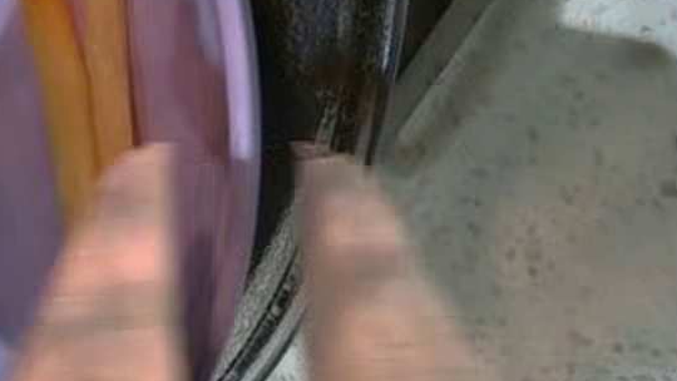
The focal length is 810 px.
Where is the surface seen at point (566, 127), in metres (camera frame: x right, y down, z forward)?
(0.045, -0.013, 0.179)

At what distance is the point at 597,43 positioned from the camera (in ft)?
0.565

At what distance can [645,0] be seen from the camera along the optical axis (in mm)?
167

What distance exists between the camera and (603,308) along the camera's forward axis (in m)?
0.186

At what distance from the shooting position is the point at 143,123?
13.2cm

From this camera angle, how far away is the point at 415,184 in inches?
7.56

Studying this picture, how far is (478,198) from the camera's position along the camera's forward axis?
18.9cm

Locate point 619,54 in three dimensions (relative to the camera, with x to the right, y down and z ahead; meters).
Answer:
(0.052, -0.026, 0.171)

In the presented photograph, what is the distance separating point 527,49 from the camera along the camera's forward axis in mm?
177

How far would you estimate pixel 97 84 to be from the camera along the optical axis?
5.17 inches

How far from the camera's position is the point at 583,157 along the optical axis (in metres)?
0.180

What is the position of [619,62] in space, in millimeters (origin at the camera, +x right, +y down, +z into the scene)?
(52, -25, 172)
